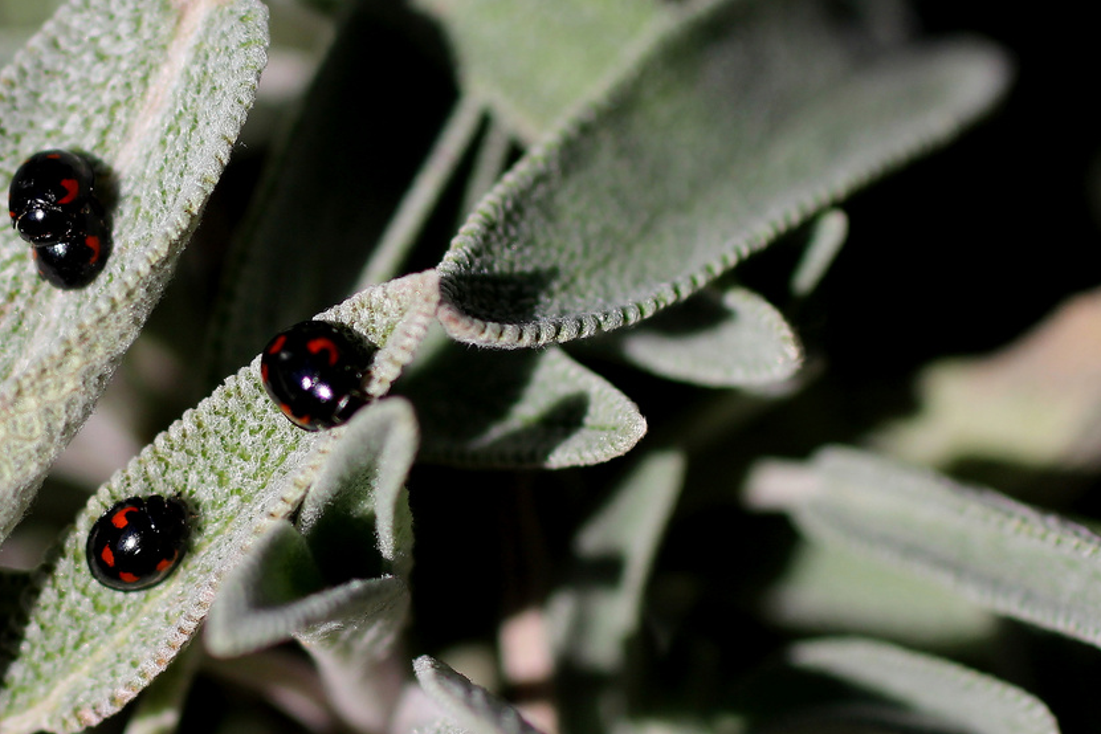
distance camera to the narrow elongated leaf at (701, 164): 8 centimeters.
